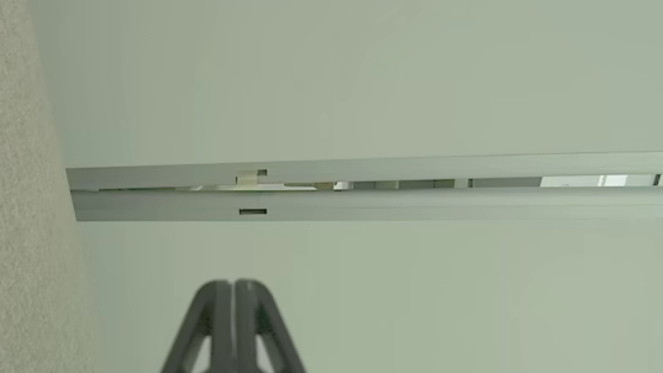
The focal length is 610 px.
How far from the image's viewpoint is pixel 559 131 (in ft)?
2.411

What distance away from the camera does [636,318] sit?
85.1 cm

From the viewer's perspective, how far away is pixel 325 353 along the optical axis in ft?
2.796

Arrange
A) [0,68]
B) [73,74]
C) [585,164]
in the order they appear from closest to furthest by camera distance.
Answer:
1. [0,68]
2. [73,74]
3. [585,164]

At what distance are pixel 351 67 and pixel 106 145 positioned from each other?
29.5 cm

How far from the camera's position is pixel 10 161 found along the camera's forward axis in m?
0.310

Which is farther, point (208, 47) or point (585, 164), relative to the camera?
point (585, 164)

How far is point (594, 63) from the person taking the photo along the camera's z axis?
705 mm

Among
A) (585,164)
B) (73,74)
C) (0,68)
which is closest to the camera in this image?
(0,68)

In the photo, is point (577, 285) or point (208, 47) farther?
point (577, 285)

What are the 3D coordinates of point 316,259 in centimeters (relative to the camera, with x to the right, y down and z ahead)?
(-1.5, 9.4, 78.7)

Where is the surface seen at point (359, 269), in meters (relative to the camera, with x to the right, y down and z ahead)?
(0.040, 0.108, 0.797)

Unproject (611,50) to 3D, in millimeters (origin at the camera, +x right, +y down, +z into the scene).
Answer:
(287, -138, 702)

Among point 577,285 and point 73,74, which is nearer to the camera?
point 73,74

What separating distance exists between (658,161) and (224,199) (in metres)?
0.499

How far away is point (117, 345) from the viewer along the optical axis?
819 mm

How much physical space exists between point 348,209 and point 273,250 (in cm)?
10.8

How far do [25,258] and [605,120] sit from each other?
635mm

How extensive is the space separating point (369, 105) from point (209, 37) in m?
0.192

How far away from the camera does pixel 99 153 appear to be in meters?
0.706

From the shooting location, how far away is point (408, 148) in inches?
28.84

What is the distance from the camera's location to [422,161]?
744 mm

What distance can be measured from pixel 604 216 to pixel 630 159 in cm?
7.2
